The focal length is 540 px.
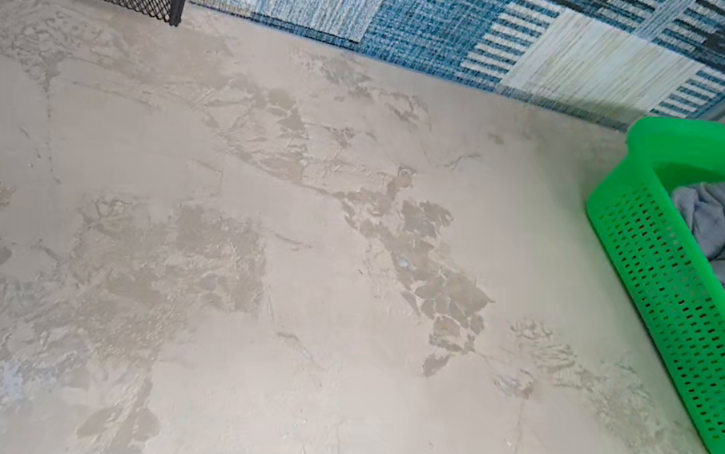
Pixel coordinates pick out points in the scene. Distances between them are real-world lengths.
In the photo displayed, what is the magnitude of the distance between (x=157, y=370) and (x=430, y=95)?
0.436 metres

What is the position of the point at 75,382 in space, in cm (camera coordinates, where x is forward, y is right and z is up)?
(30.5, -17.8, -9.0)

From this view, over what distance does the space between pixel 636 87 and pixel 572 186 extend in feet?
0.677

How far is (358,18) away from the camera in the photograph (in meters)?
0.616

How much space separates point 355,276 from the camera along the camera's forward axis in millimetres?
458

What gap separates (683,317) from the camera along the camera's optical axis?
1.895 ft

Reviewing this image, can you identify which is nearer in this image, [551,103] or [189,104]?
[189,104]

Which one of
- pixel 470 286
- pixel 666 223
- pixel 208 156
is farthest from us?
pixel 666 223

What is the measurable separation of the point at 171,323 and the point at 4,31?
260 mm

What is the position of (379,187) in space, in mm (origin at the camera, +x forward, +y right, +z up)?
(527, 11, 34)

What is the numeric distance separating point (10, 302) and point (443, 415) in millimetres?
326

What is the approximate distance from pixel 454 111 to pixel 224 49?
0.906ft

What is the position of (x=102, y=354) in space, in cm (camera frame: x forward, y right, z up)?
(32.1, -16.8, -7.7)

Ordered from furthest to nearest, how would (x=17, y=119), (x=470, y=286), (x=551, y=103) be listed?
(x=551, y=103), (x=470, y=286), (x=17, y=119)

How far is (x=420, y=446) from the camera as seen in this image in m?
0.410

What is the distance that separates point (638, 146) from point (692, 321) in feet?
0.560

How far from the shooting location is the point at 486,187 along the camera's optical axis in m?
0.613

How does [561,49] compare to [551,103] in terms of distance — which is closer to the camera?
[561,49]

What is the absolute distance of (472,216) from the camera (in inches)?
22.66

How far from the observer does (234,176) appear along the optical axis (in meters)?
0.445

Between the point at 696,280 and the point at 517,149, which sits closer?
the point at 696,280

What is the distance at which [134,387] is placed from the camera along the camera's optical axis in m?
0.322

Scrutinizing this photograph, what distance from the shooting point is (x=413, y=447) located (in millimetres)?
408
